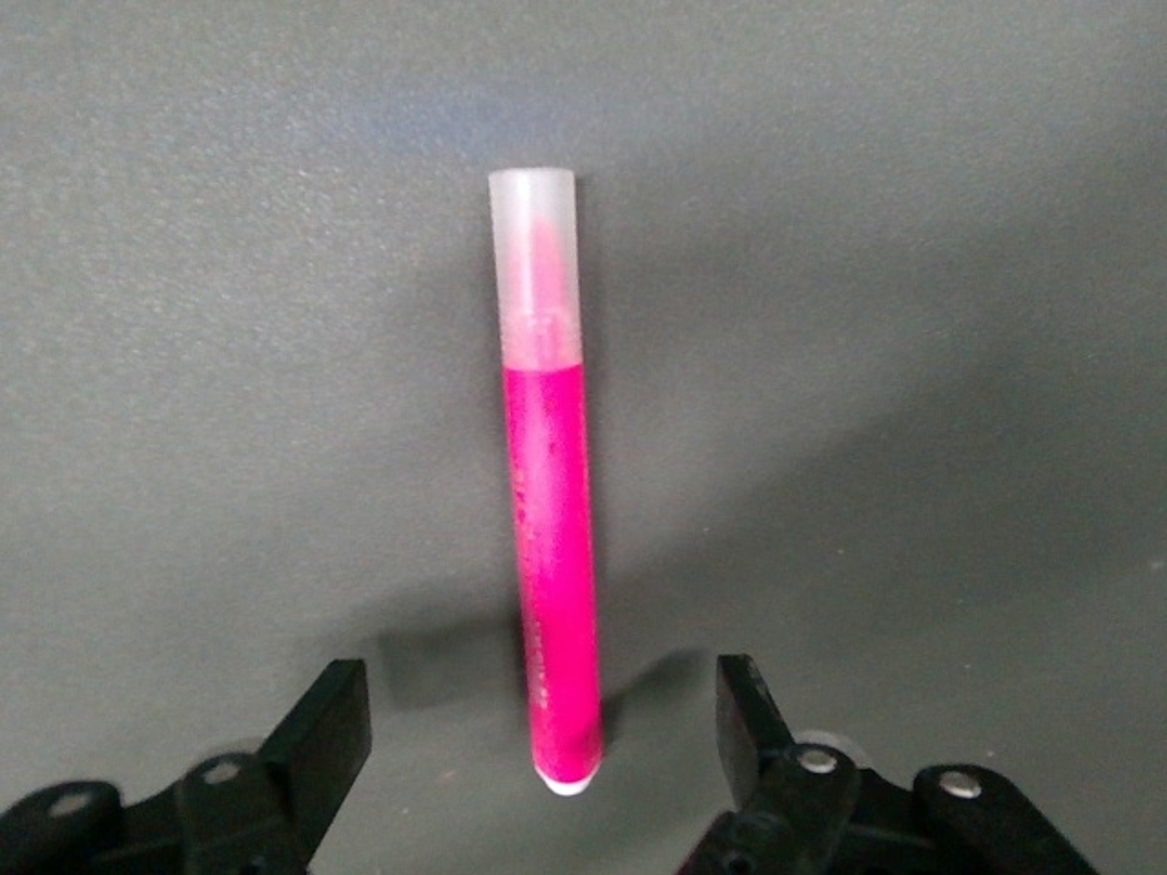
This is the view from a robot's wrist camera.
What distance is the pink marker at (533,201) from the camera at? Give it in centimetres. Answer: 12.9 centimetres
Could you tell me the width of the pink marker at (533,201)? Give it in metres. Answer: 0.015 metres
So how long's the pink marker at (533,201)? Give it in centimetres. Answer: 13.1 centimetres
